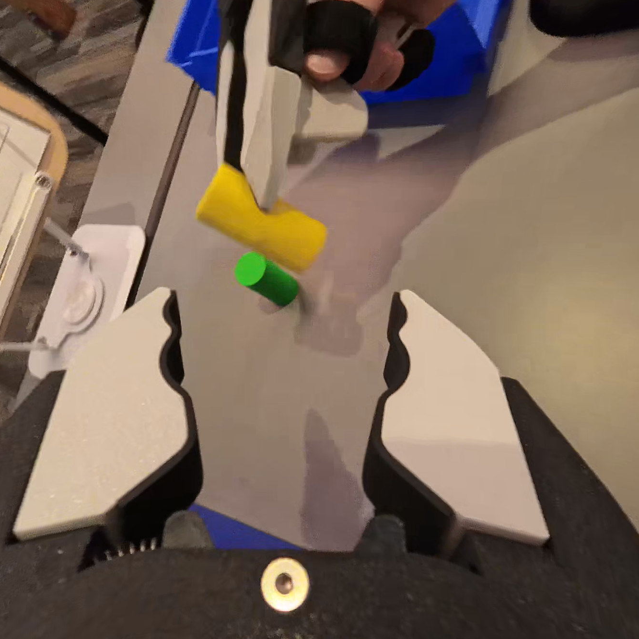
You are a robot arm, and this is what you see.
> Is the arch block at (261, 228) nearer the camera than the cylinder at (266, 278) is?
yep
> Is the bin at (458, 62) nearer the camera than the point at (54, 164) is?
yep
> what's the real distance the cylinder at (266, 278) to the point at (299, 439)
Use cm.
14.1 cm
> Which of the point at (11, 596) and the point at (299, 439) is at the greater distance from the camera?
the point at (299, 439)
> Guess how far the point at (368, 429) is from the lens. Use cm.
31.3 cm
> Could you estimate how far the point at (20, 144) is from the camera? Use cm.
34.5 cm
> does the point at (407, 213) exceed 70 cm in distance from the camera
nope
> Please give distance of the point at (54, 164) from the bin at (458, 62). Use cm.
38.4 cm
